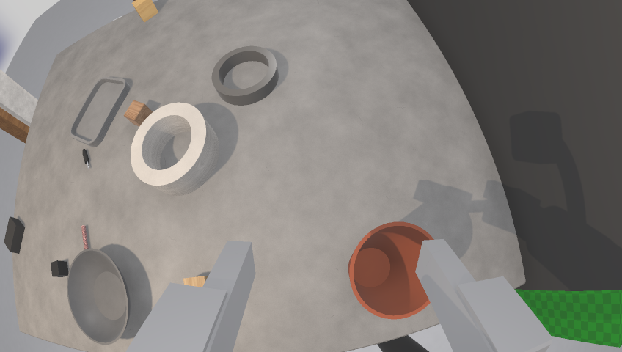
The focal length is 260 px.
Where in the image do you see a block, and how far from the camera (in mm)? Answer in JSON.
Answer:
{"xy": [137, 113], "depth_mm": 332}

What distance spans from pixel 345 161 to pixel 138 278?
1.048 ft

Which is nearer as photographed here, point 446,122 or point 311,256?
point 311,256

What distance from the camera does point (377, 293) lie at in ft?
0.796

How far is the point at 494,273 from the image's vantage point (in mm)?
273

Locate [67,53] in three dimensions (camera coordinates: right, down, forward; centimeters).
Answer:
(-68.9, -34.7, 46.2)

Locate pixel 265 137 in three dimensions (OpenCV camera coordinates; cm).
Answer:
(-5.9, -5.1, 34.3)

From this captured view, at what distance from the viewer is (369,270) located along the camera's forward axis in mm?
282

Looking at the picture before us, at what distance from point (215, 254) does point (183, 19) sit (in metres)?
0.469

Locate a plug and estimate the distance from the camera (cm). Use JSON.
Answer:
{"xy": [86, 157], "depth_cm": 33.9}

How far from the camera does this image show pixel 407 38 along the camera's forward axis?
397 mm

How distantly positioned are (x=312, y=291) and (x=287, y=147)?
0.179m

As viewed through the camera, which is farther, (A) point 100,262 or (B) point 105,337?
(A) point 100,262

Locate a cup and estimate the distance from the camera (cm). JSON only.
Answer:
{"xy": [389, 270], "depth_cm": 28.1}

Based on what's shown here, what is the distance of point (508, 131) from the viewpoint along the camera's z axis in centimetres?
27.8

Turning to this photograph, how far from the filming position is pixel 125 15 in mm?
476

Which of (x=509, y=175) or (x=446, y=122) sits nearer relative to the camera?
(x=509, y=175)

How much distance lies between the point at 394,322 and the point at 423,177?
183 mm

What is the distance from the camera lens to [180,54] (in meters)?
0.404

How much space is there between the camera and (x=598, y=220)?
0.148m

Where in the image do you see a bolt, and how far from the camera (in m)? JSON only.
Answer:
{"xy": [84, 237], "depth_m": 0.296}

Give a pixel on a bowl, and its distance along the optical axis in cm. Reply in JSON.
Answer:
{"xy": [98, 296], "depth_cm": 27.2}
